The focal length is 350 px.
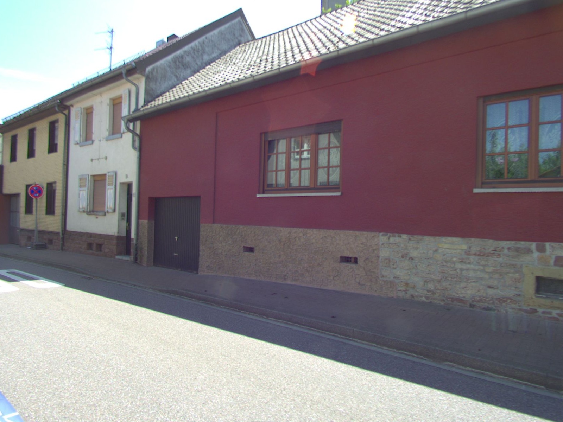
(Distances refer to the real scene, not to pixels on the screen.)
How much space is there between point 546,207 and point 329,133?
12.8ft

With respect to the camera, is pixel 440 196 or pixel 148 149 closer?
pixel 440 196

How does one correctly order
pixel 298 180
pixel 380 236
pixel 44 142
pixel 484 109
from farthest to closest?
pixel 44 142 → pixel 298 180 → pixel 380 236 → pixel 484 109

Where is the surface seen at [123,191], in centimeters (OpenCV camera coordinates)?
(-562, -68, 1215)

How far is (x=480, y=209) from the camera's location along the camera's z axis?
5737 millimetres

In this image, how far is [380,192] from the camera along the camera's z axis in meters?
6.65

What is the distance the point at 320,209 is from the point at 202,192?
11.8 ft

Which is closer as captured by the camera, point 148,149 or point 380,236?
point 380,236

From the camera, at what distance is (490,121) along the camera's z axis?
19.4 ft

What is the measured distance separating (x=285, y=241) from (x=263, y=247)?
0.62 m

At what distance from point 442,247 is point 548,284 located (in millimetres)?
1446

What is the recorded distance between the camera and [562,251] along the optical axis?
16.9ft

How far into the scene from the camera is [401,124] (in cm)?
646

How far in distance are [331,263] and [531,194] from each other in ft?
11.3

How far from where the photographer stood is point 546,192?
5290 millimetres

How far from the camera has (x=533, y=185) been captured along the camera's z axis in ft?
17.8

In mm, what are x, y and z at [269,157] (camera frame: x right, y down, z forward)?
(-305, -1256, 8518)

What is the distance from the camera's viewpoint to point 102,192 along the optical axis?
1299cm

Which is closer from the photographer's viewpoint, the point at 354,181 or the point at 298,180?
the point at 354,181

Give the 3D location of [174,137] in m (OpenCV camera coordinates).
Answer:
(-3.15, -2.12, 10.17)

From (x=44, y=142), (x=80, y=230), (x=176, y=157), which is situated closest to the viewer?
(x=176, y=157)

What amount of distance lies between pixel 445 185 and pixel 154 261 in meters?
8.52

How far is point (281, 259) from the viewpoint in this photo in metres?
7.84
